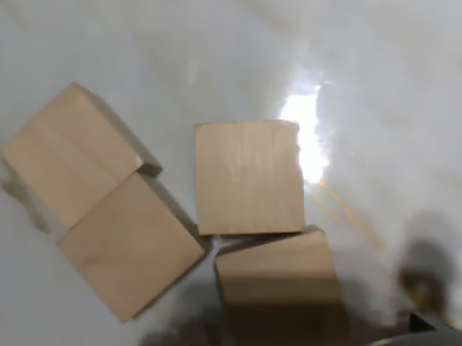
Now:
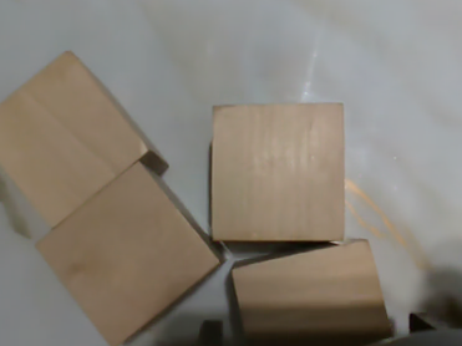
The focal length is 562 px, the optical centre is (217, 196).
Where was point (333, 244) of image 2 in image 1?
[297, 234]
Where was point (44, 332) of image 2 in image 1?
[65, 311]
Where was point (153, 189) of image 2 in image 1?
[149, 195]
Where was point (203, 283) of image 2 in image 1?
[196, 265]
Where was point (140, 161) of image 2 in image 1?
[137, 172]
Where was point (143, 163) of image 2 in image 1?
[140, 173]
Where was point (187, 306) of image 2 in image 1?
[183, 284]
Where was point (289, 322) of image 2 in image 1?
[262, 298]
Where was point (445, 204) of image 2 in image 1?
[395, 193]
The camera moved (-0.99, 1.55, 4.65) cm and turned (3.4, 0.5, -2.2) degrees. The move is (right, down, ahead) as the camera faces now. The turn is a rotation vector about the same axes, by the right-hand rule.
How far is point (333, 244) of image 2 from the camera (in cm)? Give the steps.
Match in image 1: (297, 234)
Lens distortion: small
Corrected for the turn = (297, 234) rotated by (-3.4, -0.5, 2.2) degrees = (290, 271)
Parallax in x = 290 - 333 = -43 px
Pixels from centre = 290 - 217 = 73 px
Depth = (focal length · move right - pixels from centre · move ahead) / parallax = (562 · (-0.99) - 73 · 4.65) / (-43) = (-556.38 - 339.45) / (-43) = -895.83 / (-43) = 20.8 cm
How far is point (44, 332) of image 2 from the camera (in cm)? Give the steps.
Match in image 1: (65, 311)
Lens distortion: small
Corrected for the turn = (65, 311) rotated by (-3.4, -0.5, 2.2) degrees = (53, 340)
Parallax in x = 53 - 44 = 9 px, too small to triangulate
Depth ≈ 25.1 cm
